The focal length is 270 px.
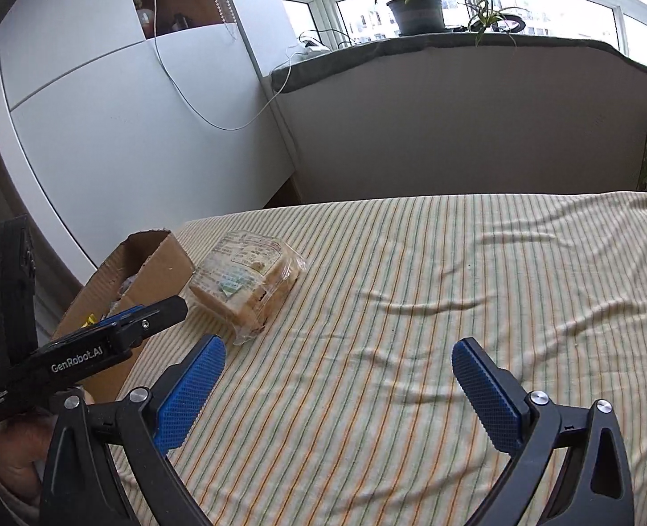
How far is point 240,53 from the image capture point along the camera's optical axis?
549mm

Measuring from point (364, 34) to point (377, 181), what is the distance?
36.28 inches

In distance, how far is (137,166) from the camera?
383 mm

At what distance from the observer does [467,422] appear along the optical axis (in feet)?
0.40

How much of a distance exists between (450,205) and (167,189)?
0.48 metres

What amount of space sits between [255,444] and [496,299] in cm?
19.8

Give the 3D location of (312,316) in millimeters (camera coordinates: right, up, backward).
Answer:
(-9, -43, -220)

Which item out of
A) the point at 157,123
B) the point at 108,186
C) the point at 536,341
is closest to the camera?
the point at 536,341

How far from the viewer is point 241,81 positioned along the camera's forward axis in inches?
22.64

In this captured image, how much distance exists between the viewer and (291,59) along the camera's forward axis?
0.71 metres

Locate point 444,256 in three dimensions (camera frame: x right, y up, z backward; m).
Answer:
(0.103, 0.005, -0.217)

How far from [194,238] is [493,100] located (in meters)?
0.67

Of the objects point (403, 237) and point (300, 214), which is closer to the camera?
point (403, 237)

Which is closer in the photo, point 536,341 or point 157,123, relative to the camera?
point 536,341

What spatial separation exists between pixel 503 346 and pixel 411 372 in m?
0.06

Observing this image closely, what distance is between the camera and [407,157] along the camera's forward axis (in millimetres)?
649

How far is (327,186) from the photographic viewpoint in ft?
2.67

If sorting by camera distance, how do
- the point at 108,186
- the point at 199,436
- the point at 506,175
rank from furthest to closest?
the point at 506,175, the point at 108,186, the point at 199,436

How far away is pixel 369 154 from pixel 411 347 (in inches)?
24.56

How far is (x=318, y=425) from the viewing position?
0.494 ft

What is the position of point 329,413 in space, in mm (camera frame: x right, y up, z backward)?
(3, -95, -155)

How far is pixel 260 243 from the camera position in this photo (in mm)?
247

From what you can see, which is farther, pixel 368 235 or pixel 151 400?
pixel 368 235
